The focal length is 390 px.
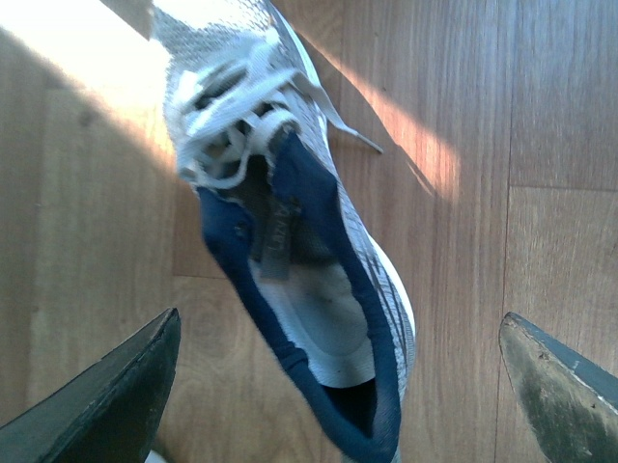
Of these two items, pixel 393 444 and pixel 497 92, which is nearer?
pixel 393 444

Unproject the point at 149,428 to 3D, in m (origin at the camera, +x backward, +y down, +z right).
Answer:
(-0.084, 0.043, -0.035)

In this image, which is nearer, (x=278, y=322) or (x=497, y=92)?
(x=278, y=322)

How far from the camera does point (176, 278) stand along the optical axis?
0.26 m

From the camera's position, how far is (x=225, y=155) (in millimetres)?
153

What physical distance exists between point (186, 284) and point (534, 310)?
0.23 metres

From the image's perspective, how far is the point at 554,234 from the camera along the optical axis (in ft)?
0.77

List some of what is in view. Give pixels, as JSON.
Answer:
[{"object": "grey sneaker", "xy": [290, 194]}]

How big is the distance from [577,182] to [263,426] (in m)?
0.25

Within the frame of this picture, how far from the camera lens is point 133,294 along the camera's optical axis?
0.876ft

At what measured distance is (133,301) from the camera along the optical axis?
0.27 m

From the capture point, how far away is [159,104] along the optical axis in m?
0.27

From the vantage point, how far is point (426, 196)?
24.3 cm

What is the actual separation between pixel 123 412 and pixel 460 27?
0.27 meters

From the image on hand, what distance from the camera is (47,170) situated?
0.904 ft

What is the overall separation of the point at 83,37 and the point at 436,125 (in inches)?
10.09

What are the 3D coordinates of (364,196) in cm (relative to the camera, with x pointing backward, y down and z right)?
(-24.6, -2.6, 3.5)

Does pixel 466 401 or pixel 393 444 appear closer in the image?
pixel 393 444
